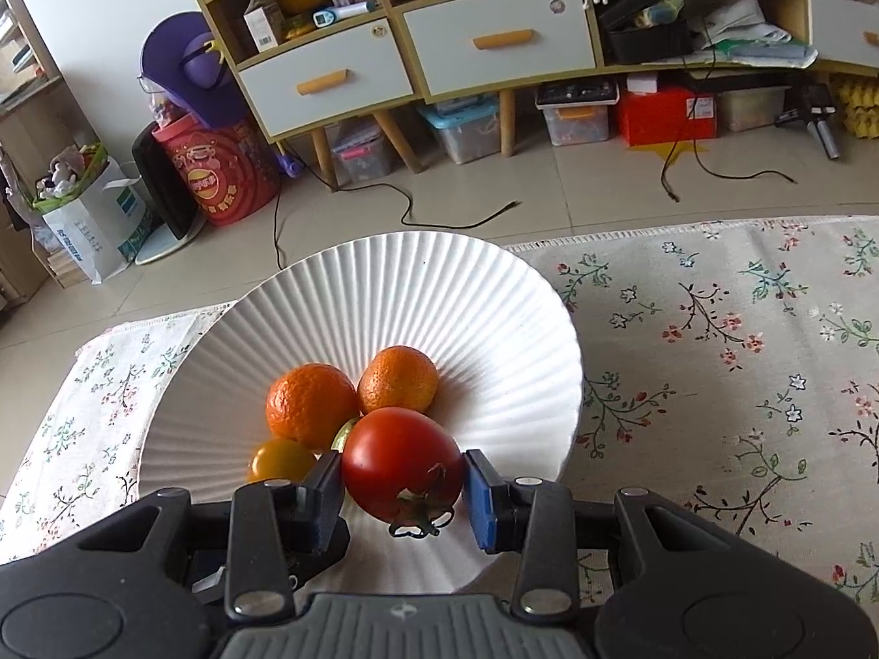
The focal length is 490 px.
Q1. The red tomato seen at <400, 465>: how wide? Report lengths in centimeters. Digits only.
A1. 3.6

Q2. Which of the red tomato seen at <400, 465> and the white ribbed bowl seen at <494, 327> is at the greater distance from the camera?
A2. white ribbed bowl

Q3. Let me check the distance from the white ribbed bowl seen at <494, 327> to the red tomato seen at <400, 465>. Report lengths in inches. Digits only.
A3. 4.1

